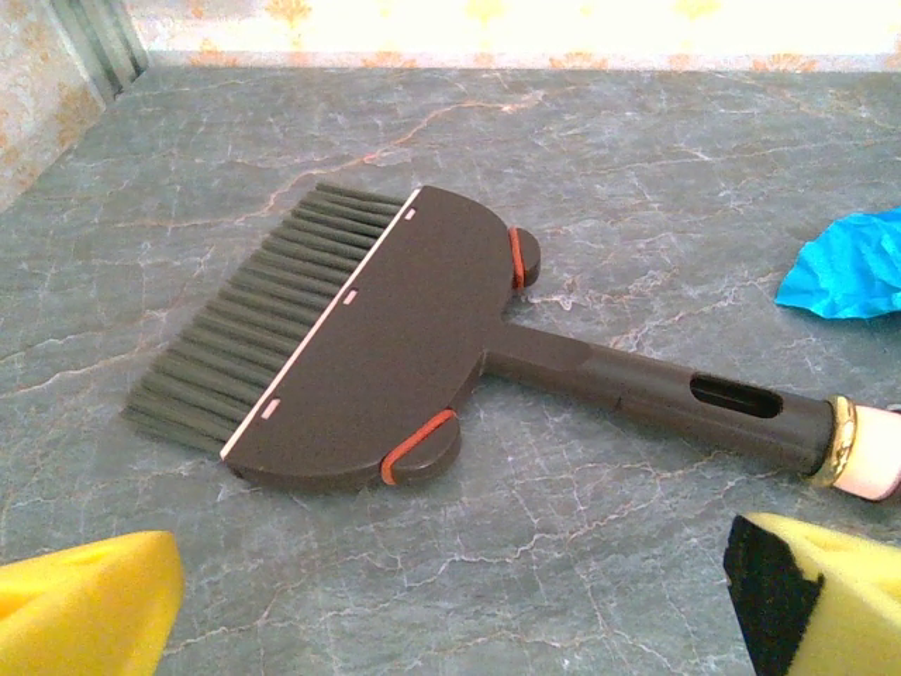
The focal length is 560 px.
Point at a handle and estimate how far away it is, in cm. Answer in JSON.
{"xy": [783, 428], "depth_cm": 16.4}
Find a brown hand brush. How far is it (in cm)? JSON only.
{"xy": [327, 372], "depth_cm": 19.2}
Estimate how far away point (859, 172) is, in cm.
28.2
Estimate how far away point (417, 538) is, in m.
0.173
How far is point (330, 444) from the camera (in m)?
0.175
